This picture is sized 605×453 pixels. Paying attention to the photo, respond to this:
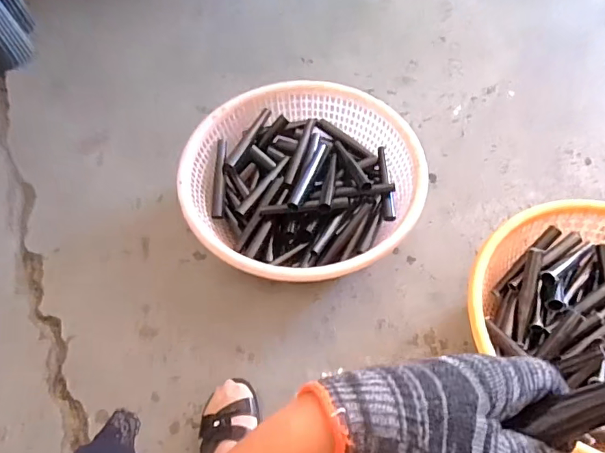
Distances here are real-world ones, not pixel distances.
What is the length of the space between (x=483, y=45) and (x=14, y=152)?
1072mm

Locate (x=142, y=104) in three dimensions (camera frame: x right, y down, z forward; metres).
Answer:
(-0.336, -0.255, 1.042)

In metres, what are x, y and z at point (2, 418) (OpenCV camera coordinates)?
(-0.440, 0.284, 0.710)

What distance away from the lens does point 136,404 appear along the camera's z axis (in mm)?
722

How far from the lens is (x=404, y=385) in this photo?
21.0 centimetres

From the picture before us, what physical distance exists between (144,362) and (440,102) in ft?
2.582

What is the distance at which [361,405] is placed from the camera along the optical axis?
20.0cm

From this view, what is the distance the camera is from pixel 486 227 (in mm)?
867

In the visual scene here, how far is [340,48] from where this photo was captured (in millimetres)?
1144

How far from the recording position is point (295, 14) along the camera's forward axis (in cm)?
124.5

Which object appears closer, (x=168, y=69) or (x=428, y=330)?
(x=428, y=330)

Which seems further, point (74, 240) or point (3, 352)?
point (74, 240)

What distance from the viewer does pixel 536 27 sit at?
122.9cm

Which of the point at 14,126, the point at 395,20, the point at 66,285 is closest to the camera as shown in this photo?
the point at 66,285

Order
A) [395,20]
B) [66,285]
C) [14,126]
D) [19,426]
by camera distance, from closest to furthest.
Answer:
[19,426], [66,285], [14,126], [395,20]

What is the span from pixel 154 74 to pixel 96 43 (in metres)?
0.169

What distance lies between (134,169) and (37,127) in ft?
0.783

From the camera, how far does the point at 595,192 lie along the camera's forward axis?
89.2 cm

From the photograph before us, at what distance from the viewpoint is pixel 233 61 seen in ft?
3.679

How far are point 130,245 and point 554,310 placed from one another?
2.370ft

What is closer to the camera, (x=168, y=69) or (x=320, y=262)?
(x=320, y=262)

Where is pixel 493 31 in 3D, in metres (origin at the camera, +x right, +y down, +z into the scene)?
(0.486, -0.492, 1.212)

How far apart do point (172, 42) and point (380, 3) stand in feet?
1.729
